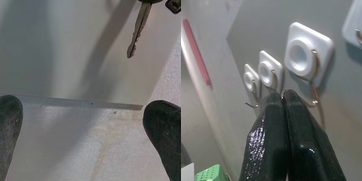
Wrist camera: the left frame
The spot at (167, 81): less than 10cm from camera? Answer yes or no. No
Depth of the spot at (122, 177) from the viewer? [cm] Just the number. 30.7
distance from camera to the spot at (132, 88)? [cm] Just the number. 22.3
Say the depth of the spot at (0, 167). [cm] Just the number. 6.9
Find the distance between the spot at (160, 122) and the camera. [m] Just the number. 0.089
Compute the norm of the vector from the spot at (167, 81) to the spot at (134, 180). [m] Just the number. 0.177
